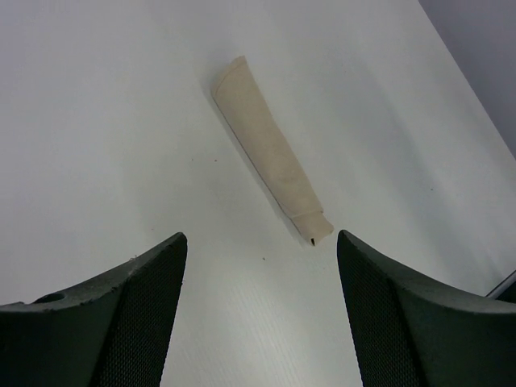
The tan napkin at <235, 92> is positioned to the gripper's left.
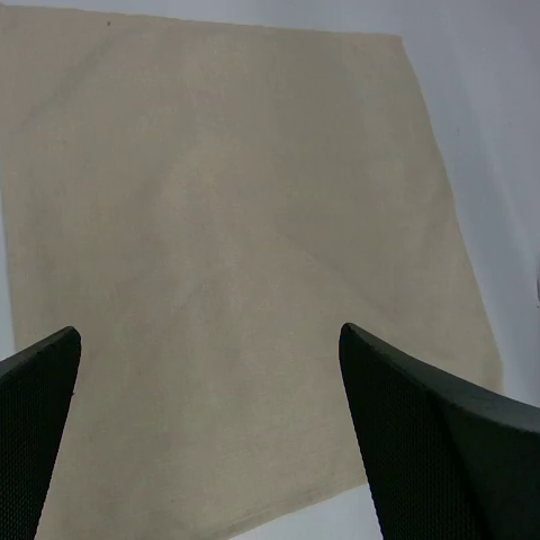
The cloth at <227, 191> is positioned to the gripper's right.
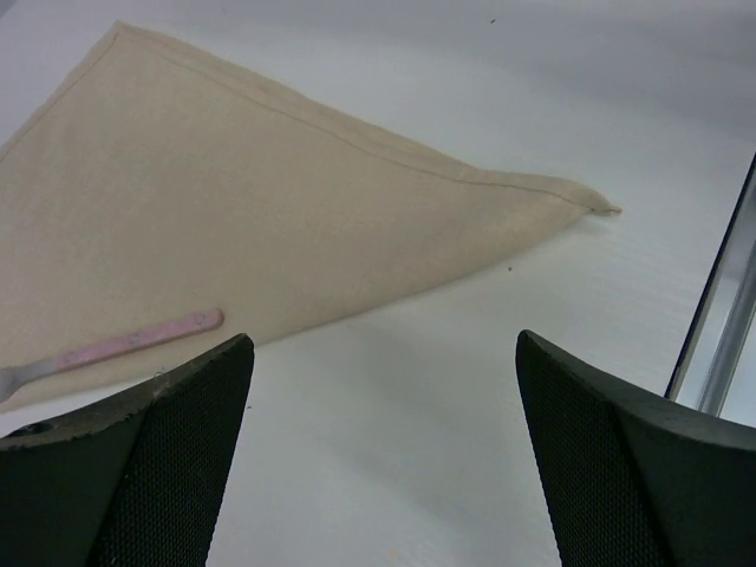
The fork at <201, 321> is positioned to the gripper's left.
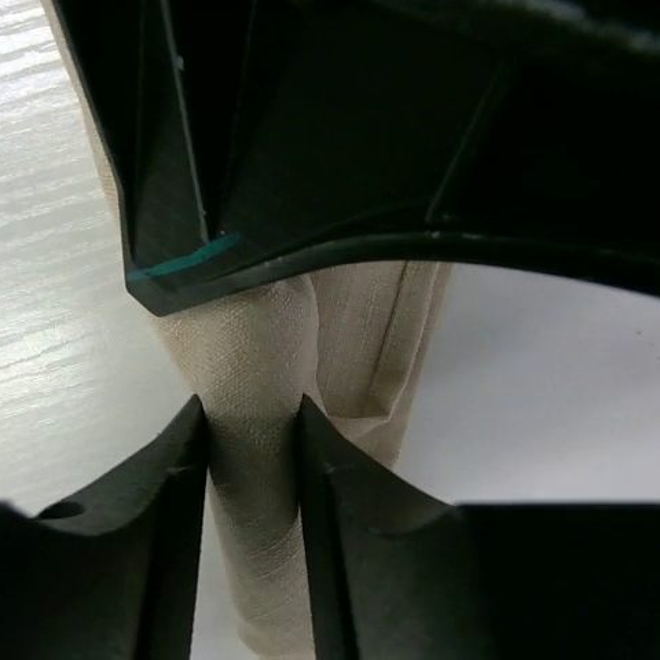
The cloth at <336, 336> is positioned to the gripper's right.
